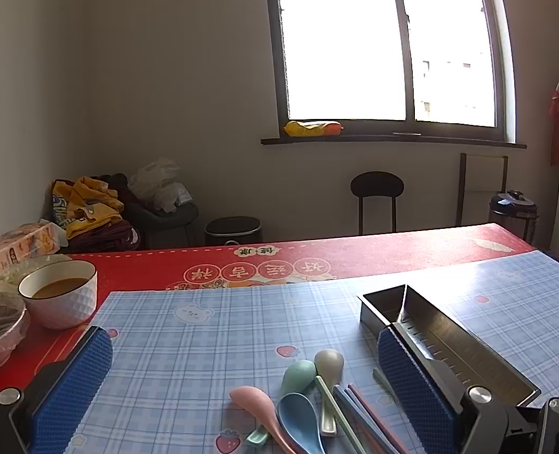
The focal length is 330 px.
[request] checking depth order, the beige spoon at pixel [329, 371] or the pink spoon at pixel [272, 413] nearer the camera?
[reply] The pink spoon
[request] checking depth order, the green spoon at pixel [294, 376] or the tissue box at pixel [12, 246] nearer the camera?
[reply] The green spoon
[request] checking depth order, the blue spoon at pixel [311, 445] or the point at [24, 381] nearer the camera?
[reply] The blue spoon at pixel [311, 445]
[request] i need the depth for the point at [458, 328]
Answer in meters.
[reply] 0.369 m
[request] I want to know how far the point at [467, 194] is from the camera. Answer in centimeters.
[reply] 158.0 cm
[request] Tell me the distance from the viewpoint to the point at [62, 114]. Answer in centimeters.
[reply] 101.5 cm
